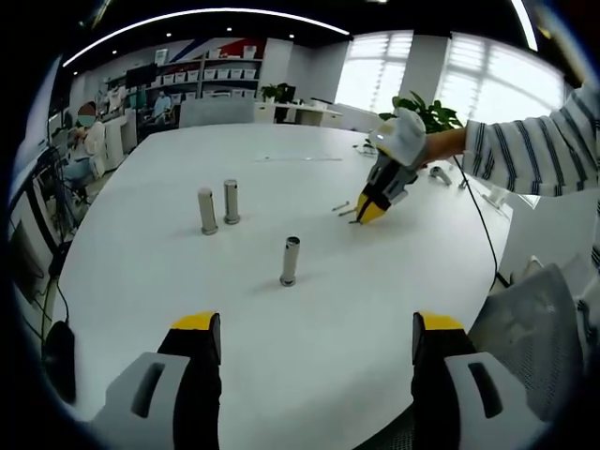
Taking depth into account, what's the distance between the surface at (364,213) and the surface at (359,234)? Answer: About 4.1 centimeters, straight-line.
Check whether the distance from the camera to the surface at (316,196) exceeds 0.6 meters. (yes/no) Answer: no
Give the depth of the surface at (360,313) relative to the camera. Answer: 20.7 centimeters.
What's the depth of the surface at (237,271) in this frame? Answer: Somewhere near 22.0 centimeters.
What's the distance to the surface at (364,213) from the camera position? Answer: That's 33.6 centimeters.
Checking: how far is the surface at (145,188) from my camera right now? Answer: It's roughly 30.7 centimeters from the lens.
